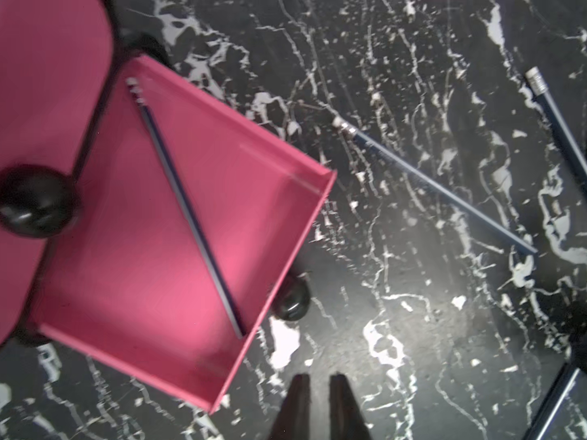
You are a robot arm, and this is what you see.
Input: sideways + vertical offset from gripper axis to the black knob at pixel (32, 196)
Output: 0.120 m to the left and 0.051 m up
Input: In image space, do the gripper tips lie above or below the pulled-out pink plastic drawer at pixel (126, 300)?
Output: below
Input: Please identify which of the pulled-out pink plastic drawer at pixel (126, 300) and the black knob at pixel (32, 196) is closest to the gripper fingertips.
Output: the black knob
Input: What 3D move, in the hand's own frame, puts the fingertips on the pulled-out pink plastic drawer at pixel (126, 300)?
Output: 0.144 m to the left, 0.042 m down and 0.097 m forward
